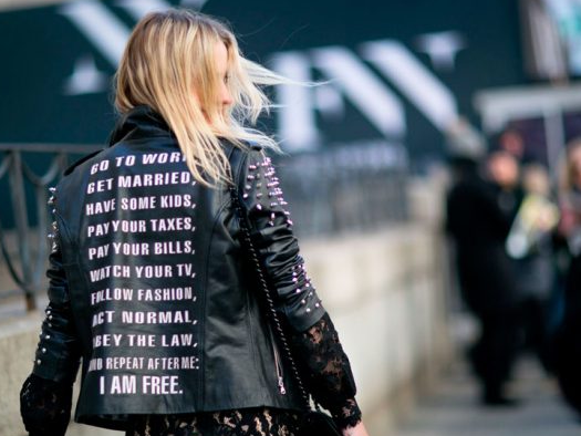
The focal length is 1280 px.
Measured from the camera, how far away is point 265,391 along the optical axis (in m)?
2.78

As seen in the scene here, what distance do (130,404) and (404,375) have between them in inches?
304

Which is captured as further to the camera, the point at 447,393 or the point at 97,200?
the point at 447,393

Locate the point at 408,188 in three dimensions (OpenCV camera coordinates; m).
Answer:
(1.27, -0.32, 13.79)

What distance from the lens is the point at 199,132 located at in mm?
2852

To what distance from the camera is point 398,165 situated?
13517 millimetres

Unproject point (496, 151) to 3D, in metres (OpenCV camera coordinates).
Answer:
(1.94, -0.63, 12.07)

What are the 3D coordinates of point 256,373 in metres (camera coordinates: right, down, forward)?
(-0.07, 0.34, 2.77)

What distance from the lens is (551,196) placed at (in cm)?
1409

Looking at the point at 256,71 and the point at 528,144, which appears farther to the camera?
the point at 528,144

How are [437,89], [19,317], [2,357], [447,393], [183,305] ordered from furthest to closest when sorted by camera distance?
[437,89]
[447,393]
[19,317]
[2,357]
[183,305]

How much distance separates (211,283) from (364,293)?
5947mm

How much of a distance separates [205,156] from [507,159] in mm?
8930

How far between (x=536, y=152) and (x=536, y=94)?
1.16 meters

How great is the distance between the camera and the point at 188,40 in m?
2.88

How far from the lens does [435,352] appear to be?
495 inches

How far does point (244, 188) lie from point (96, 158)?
376 millimetres

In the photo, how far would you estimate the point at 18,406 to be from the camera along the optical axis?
12.5 ft

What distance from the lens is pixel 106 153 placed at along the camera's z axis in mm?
2927

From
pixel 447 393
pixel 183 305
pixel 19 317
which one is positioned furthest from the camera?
pixel 447 393

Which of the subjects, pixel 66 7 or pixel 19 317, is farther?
pixel 66 7

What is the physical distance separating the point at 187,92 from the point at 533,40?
19244 millimetres

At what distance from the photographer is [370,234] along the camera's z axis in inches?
441
